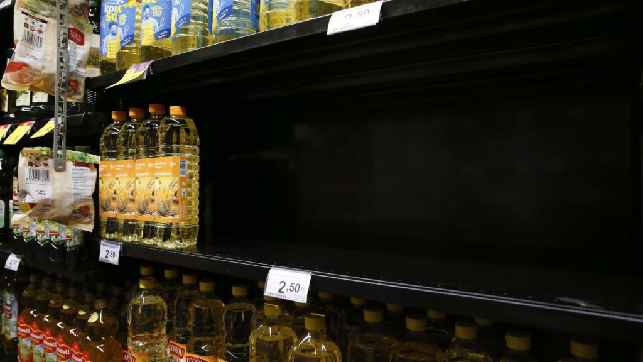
distance camera the row of oil bottle seen at (150,178)
Report lengths in cm. Answer in a sentence. It's roughly 99.4 cm from the lens.
Along the viewing direction, how far away is the plastic food package seen at (56,188)? Report lengths in cm. Answer in a sentence. It's roughly 103.5 cm from the lens.
Is the bottle label seen at (171,189) in front of the price tag seen at (287,284), as seen from the camera? no
Depth reading at the sunflower oil bottle seen at (173,177)? Report lengths in cm. Tell me briefly. 95.5 cm from the camera.
Distance from the row of oil bottle seen at (150,178) to the plastic food package seen at (56,188)? Report lengths in cm. Tell me briefly. 20.9 cm or so.
